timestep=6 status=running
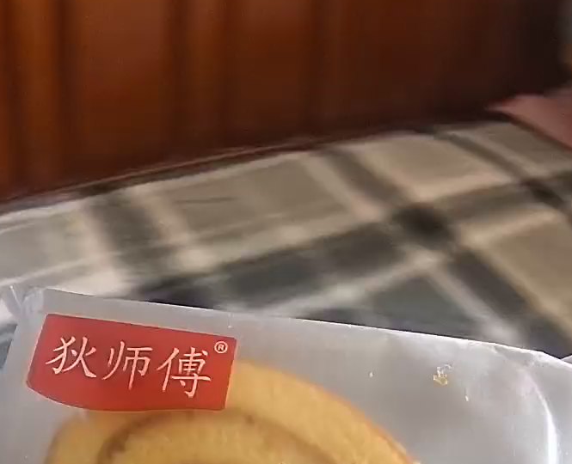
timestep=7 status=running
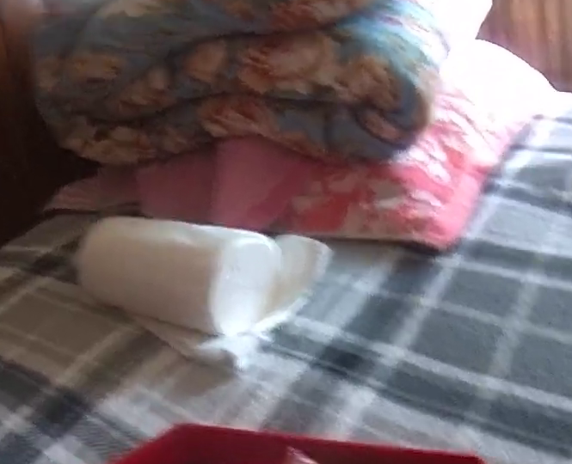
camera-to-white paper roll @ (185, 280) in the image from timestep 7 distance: 0.426 m
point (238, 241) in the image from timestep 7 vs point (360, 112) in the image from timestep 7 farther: Point (360, 112) in the image from timestep 7
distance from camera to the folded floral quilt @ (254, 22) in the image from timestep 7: 0.525 m
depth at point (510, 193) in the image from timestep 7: 0.608 m
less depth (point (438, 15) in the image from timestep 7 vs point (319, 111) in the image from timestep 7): Point (319, 111) in the image from timestep 7
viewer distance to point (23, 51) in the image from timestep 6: 0.365 m
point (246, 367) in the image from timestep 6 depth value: 0.073 m
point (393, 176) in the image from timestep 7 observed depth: 0.576 m
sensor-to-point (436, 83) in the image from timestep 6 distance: 0.579 m
